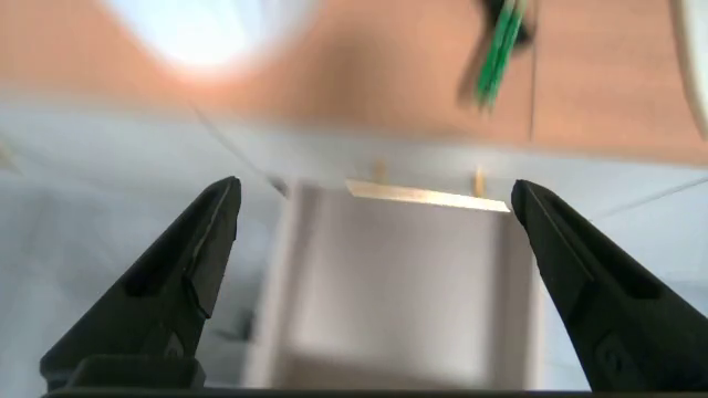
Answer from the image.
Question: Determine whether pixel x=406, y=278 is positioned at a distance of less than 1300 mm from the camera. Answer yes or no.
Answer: Yes

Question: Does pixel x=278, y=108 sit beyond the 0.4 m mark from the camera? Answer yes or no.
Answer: No

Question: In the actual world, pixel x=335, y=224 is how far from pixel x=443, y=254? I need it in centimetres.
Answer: 18.4

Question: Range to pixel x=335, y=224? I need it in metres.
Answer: 0.619

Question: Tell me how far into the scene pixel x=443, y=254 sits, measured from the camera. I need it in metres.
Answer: 0.587

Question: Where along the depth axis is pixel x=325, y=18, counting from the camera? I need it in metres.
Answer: 0.239

